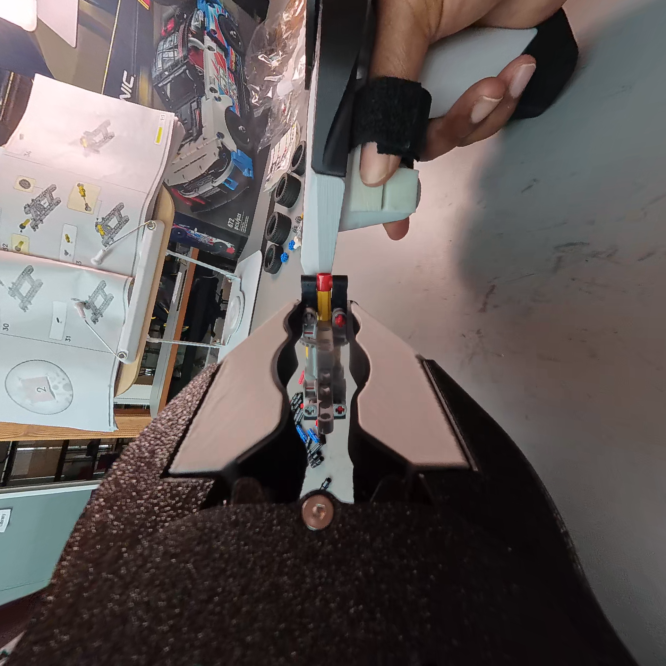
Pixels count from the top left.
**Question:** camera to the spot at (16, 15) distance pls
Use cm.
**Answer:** approx. 42.9 cm

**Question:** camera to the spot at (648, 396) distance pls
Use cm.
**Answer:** approx. 10.2 cm

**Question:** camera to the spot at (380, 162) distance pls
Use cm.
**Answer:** approx. 11.8 cm

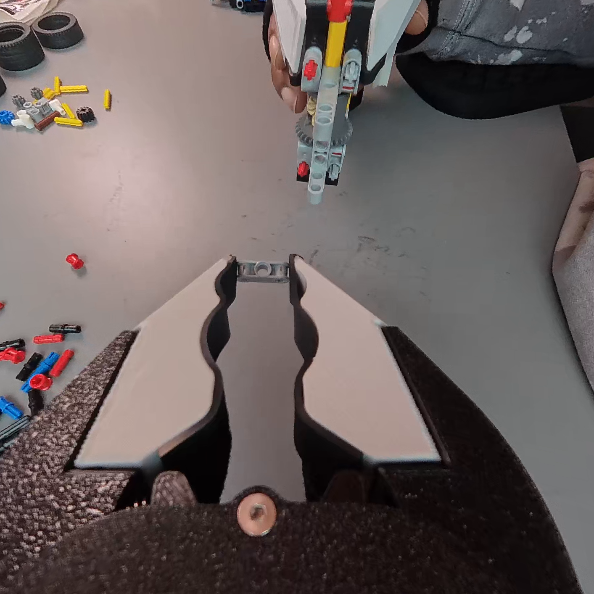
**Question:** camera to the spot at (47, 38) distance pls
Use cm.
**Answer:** approx. 31.3 cm

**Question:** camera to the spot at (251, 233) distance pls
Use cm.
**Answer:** approx. 23.3 cm

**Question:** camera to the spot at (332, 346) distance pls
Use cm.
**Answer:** approx. 9.1 cm

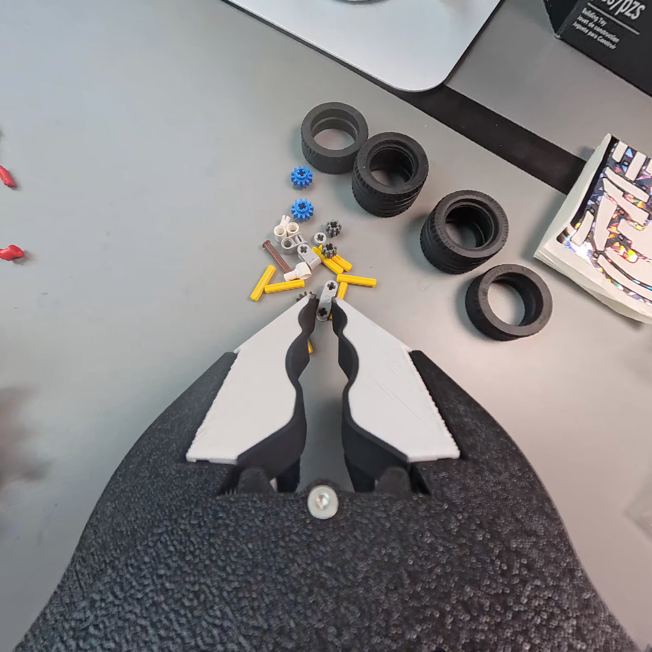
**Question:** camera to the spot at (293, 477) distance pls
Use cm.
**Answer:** approx. 14.3 cm

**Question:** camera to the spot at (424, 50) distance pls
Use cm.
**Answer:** approx. 20.0 cm

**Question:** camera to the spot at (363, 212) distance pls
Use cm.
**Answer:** approx. 17.6 cm

